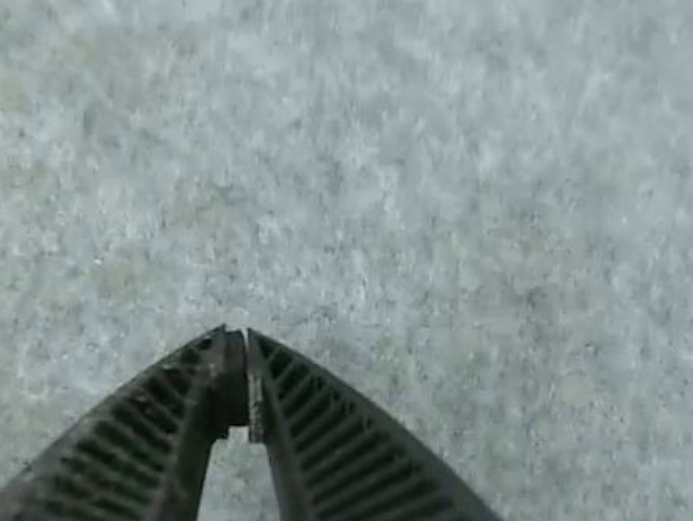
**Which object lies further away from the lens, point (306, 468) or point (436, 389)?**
Point (436, 389).

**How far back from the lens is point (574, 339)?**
7.8 inches.

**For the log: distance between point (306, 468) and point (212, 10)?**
5.6 inches.

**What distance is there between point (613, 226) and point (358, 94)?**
3.3 inches.

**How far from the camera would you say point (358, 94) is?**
7.9 inches.

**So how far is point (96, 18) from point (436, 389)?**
5.2 inches.

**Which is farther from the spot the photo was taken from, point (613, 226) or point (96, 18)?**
Point (613, 226).

